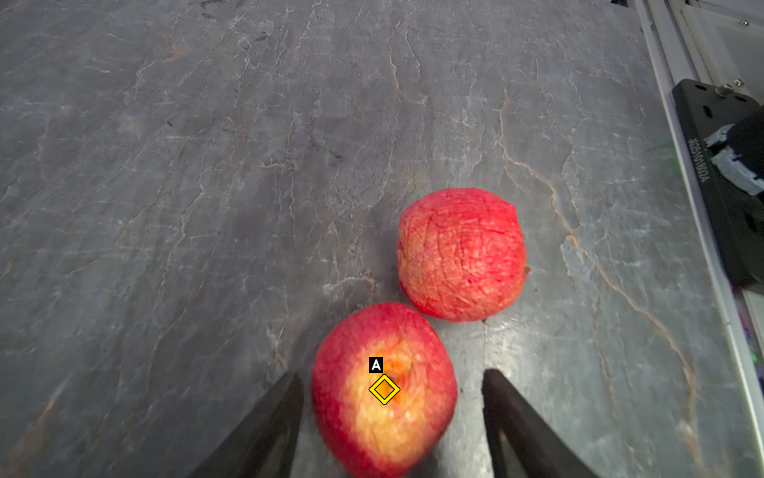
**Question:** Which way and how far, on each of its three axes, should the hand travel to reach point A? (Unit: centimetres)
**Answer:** 0.0cm to the right, 1.4cm up and 0.9cm back.

